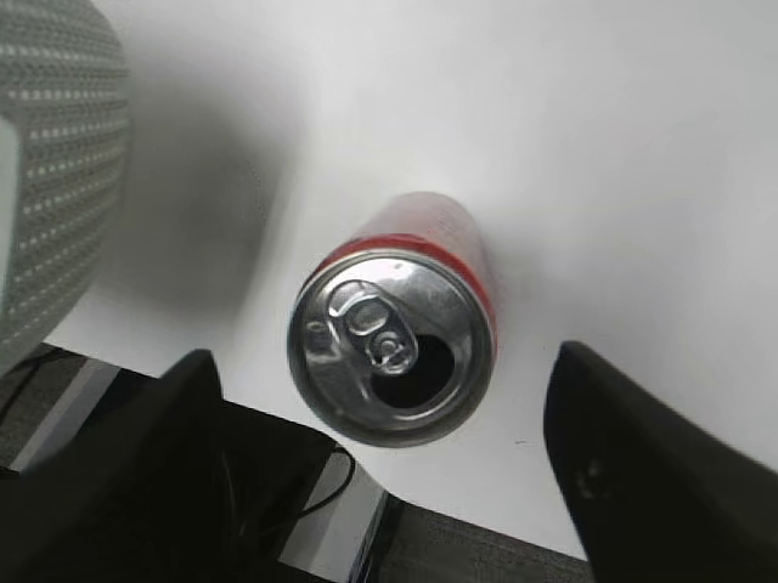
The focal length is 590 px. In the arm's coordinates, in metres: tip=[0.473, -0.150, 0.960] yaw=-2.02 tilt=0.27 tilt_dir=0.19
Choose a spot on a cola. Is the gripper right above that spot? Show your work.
Cola: at (395, 341)
Spot straight below the gripper: (403, 343)
Error right in the image ~ -0.001 m
Error up in the image ~ 0.000 m
Image right, in the arm's axes = (cos(yaw), sin(yaw)) = (cos(-2.02), sin(-2.02)) = (-0.434, -0.901)
Image up, in the arm's axes = (-sin(yaw), cos(yaw)) = (0.901, -0.434)
Move = error right * image right + error up * image up = -0.001 * (-0.434, -0.901) + 0.000 * (0.901, -0.434) = (0.000, 0.001) m
New position = tip + move = (0.473, -0.150) + (0.000, 0.001) = (0.473, -0.149) m
Length of the move = sqrt(0.000**2 + 0.001**2) = 0.001 m
Lined up (within 0.02 m)? 0.001 < 0.02, so yes
